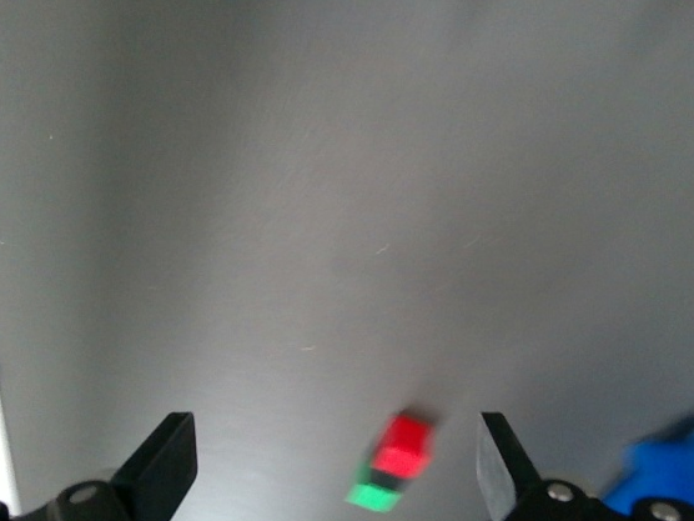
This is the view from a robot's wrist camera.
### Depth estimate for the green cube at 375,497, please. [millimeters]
The depth is 452 mm.

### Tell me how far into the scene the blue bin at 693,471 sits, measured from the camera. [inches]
Its depth is about 13.4 in.

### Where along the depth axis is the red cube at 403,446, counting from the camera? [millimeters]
Roughly 411 mm.

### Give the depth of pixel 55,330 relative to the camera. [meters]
Around 0.452 m.

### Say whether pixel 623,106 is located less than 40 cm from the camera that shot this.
Yes

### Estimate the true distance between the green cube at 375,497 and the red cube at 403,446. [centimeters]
8.0 cm or so.

